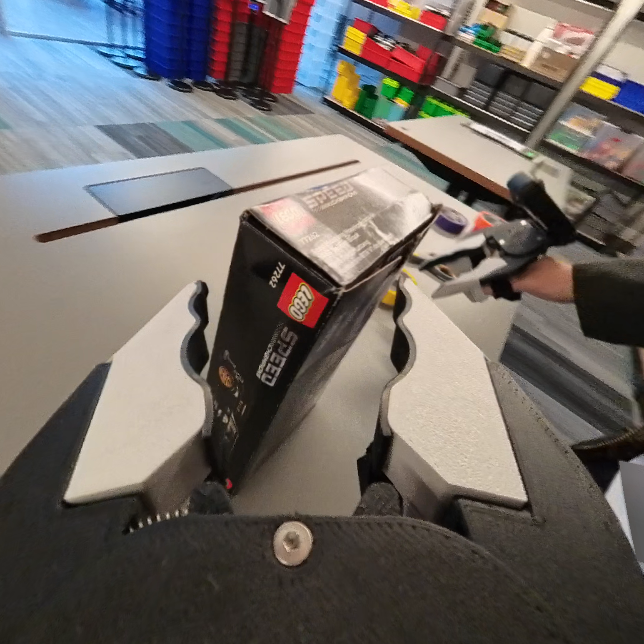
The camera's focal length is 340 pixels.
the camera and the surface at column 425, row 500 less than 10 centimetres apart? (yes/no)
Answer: yes
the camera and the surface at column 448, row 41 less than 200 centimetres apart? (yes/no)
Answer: no
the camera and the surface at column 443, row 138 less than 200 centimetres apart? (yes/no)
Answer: yes
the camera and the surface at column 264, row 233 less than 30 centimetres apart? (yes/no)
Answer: yes
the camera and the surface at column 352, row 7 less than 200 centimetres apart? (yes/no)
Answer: no
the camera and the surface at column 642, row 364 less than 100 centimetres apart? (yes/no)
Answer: no
